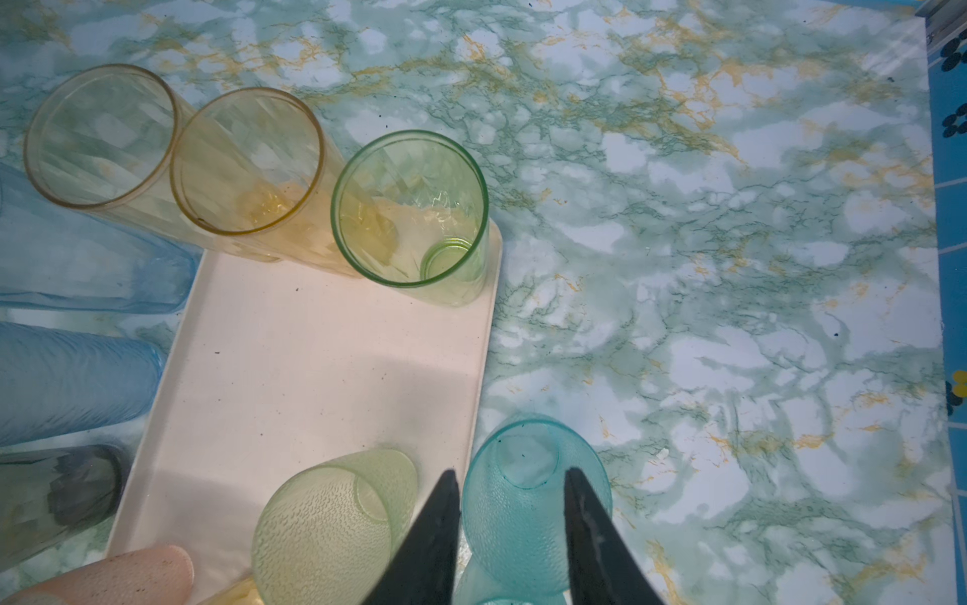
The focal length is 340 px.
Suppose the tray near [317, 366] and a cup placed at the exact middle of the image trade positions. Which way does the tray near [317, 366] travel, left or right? Right.
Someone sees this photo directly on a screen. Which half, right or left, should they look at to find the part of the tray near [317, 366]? Left.
